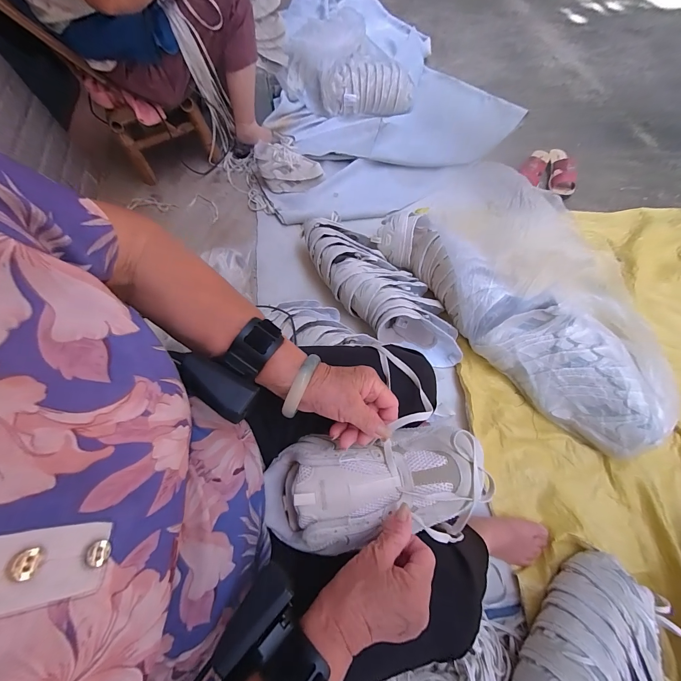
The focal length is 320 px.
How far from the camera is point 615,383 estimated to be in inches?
27.42

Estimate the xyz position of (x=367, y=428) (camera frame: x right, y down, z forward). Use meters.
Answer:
(0.026, 0.086, 0.312)

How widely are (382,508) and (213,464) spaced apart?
171mm

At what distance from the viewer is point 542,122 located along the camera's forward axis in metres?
1.276

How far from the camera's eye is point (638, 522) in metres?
0.686

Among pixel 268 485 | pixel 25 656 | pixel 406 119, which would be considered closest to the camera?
pixel 25 656

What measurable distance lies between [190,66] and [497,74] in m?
1.334

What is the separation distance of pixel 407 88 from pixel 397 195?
57.7 centimetres

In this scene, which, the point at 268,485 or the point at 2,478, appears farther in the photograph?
the point at 268,485

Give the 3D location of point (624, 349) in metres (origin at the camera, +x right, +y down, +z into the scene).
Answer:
(0.646, 0.020, 0.721)

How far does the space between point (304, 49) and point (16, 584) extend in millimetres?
1601

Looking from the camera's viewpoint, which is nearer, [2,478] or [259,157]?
[2,478]

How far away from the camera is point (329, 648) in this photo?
23.0 centimetres

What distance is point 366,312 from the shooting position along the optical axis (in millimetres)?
832

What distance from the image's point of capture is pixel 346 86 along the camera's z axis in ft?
4.001

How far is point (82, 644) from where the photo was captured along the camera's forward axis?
6.21 inches

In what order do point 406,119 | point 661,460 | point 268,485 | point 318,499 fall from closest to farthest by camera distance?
point 318,499 → point 268,485 → point 661,460 → point 406,119

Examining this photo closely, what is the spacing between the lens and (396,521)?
29.7 cm

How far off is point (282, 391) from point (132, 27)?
44.43 inches

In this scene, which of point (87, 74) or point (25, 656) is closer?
point (25, 656)

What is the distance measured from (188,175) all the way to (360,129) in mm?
677

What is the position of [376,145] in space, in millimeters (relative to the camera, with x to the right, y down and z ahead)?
(134, -730, 1187)

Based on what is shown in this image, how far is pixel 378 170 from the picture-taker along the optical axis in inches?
44.88
